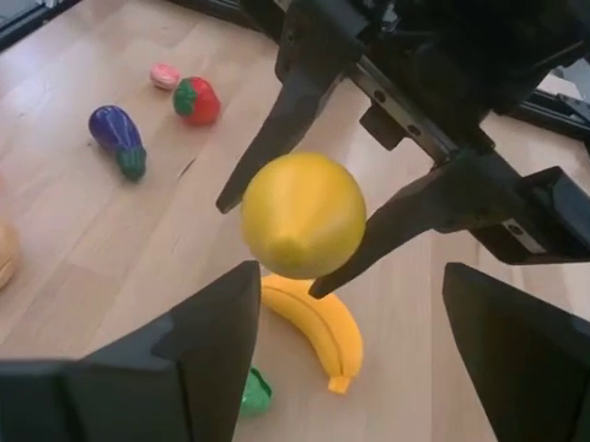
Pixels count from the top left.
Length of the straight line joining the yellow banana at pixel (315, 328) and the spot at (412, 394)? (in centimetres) ~8.8 centimetres
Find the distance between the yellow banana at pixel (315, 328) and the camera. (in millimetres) ~274 millimetres
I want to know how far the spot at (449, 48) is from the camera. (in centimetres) ~14.1 centimetres
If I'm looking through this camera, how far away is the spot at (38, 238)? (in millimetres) ~295 millimetres
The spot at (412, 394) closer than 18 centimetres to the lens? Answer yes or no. no
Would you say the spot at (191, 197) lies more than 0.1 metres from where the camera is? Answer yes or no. yes
